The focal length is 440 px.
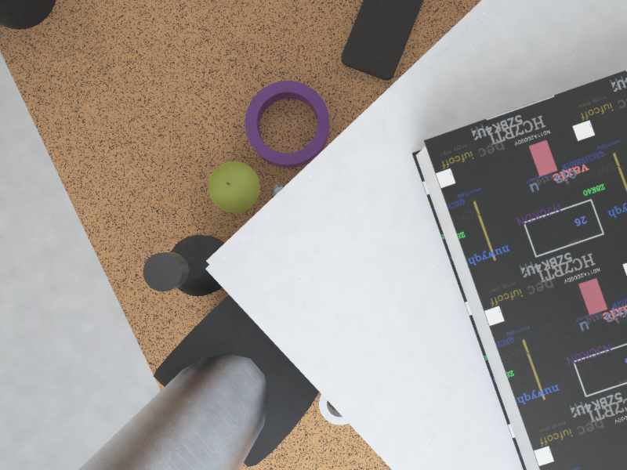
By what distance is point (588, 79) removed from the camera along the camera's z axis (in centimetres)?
24.3

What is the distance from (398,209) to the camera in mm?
245

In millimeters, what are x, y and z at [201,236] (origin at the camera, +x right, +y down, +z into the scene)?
(-109, 1, 426)

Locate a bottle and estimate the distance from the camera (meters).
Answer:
(185, 266), 0.345 meters

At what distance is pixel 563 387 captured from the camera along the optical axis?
8.28 inches

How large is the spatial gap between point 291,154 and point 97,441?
4.111 feet

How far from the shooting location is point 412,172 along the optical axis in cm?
24.5

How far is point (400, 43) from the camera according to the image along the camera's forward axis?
556 mm

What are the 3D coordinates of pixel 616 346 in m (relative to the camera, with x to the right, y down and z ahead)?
(0.145, 0.053, 0.210)

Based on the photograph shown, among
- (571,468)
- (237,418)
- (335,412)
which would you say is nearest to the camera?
(571,468)

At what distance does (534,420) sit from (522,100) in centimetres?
16.7

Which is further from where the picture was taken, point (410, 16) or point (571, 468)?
point (410, 16)

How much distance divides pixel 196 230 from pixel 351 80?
279mm

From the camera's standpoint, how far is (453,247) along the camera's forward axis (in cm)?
23.3

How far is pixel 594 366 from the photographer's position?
0.210 meters

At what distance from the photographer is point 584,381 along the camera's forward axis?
0.210 m

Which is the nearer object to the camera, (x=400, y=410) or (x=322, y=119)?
(x=400, y=410)

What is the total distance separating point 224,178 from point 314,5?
0.262 meters
